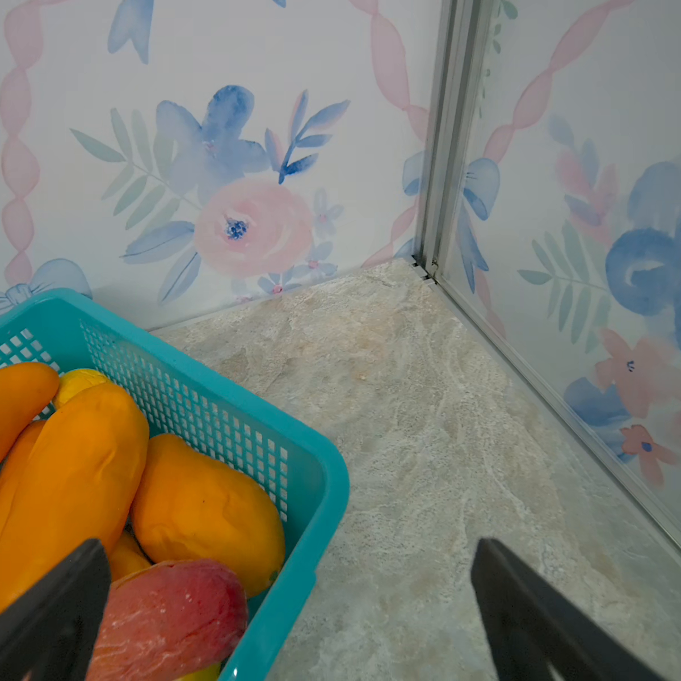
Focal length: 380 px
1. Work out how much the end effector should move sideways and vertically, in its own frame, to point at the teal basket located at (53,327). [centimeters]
It's 24.9 centimeters left and 7.3 centimeters down.
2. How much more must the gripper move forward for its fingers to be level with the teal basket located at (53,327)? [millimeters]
I'd say 287 millimeters.
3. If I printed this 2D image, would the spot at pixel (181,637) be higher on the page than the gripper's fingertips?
No.
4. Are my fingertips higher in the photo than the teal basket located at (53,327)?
No.
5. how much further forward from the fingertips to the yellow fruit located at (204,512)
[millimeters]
119 millimeters ahead.
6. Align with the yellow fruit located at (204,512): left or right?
Pretty sure it's left.
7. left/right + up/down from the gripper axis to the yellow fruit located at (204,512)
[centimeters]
Go 6.3 centimeters left and 12.3 centimeters down.
